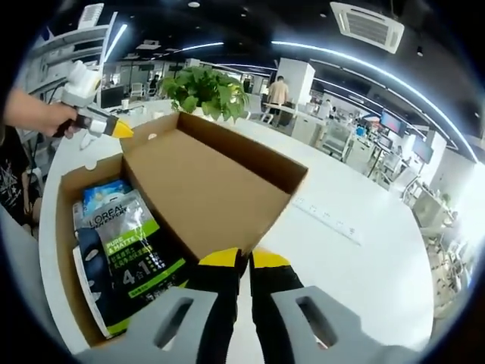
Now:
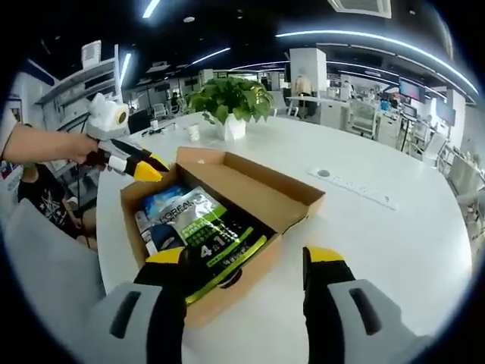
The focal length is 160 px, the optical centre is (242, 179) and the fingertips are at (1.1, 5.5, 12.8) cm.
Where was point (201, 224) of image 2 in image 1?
[128, 240]
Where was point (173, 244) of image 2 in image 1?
[97, 258]
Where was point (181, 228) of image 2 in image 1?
[107, 241]
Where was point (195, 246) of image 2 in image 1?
[117, 268]
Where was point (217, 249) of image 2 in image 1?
[141, 278]
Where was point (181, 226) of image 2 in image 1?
[107, 238]
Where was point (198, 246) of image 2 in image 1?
[120, 269]
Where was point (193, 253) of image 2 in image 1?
[115, 277]
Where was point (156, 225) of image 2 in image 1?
[84, 228]
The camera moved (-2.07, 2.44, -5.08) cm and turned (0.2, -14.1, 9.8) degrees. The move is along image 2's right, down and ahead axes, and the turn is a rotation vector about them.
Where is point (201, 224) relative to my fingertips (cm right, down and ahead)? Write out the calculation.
In image 1: (128, 240)
Lens distortion: too large to triangulate
Estimated depth ≈ 21.0 cm
Right of the camera ≈ -5.7 cm
Down from the camera ≈ 6.1 cm
Offset = (right, down, depth) − fingertips = (-5.7, 6.1, 21.0) − (1.1, 5.5, 12.8) = (-6.8, 0.6, 8.2) cm
Is that point where the fingertips would close? no
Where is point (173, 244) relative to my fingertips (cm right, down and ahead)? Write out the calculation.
In image 1: (97, 258)
Lens distortion: too large to triangulate
Estimated depth ≈ 18.6 cm
Right of the camera ≈ -9.3 cm
Down from the camera ≈ 8.7 cm
Offset = (right, down, depth) − fingertips = (-9.3, 8.7, 18.6) − (1.1, 5.5, 12.8) = (-10.4, 3.2, 5.8) cm
Is that point where the fingertips would close? no
